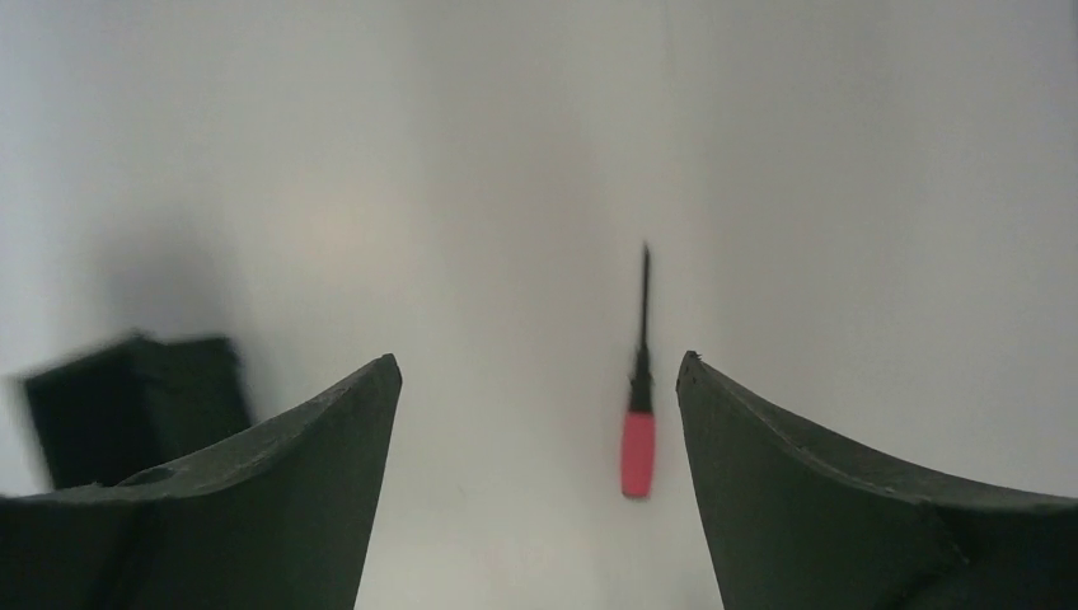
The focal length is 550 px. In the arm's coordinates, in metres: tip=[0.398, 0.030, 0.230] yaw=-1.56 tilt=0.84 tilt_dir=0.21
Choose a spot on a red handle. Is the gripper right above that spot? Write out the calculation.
Red handle: pixel (638, 437)
Spot straight below the gripper: (612, 307)
Error right in the picture: about 0.020 m
Error up in the picture: about -0.085 m
Picture right, in the arm's axes = (cos(yaw), sin(yaw)) = (cos(-1.56), sin(-1.56)) = (0.011, -1.000)
Picture up, in the arm's axes = (-sin(yaw), cos(yaw)) = (1.000, 0.011)
Move = error right * picture right + error up * picture up = 0.020 * (0.011, -1.000) + (-0.085) * (1.000, 0.011) = (-0.085, -0.021) m
Goal = tip + move = (0.398, 0.030) + (-0.085, -0.021) = (0.313, 0.009) m
Distance to move = sqrt((-0.085)^2 + (-0.021)^2) = 0.088 m
Lined up (within 0.02 m)? 0.088 >= 0.02, so no
